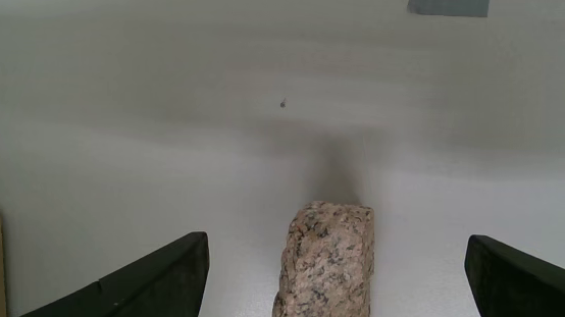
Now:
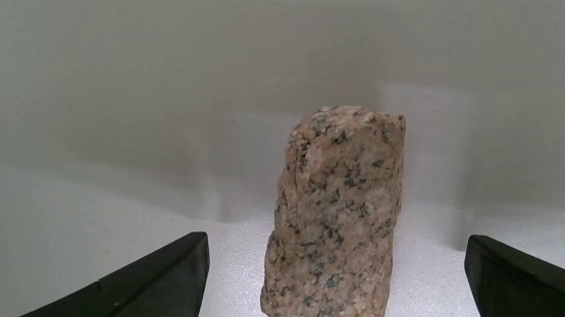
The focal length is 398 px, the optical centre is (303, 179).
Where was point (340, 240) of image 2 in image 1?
[325, 300]
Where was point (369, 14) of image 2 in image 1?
[349, 125]
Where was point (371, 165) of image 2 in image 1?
[346, 249]
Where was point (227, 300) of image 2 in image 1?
out of view
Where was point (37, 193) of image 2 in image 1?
[91, 253]
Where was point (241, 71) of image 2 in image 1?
[253, 165]
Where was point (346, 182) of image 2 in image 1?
[328, 261]
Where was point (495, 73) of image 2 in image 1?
[443, 168]
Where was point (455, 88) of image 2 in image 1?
[414, 178]
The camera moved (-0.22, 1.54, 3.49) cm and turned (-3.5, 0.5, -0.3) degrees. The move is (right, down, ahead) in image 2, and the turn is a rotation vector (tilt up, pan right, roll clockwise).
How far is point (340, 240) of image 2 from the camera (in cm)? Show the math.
Same point in image 1: (325, 300)
Lens distortion: small
Corrected for the turn = (325, 300) rotated by (3.5, -0.5, 0.3) degrees = (321, 274)
Parallax in y = 274 - 240 = 34 px
Pixels from centre = 274 - 179 = 95 px
Depth = (focal length · move down - pixels from centre · move ahead) / parallax = (398 · 1.54 - 95 · 3.49) / 34 = (612.92 - 331.55) / 34 = 281.37 / 34 = 8.3 cm
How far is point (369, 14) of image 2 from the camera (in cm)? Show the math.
Same point in image 1: (349, 125)
Lens distortion: small
Corrected for the turn = (349, 125) rotated by (3.5, -0.5, 0.3) degrees = (346, 100)
Parallax in y = 100 - 14 = 86 px
Pixels from centre = 100 - 179 = -79 px
Depth = (focal length · move down - pixels from centre · move ahead) / parallax = (398 · 1.54 - (-79) · 3.49) / 86 = (612.92 - (-275.71)) / 86 = 888.63 / 86 = 10.3 cm
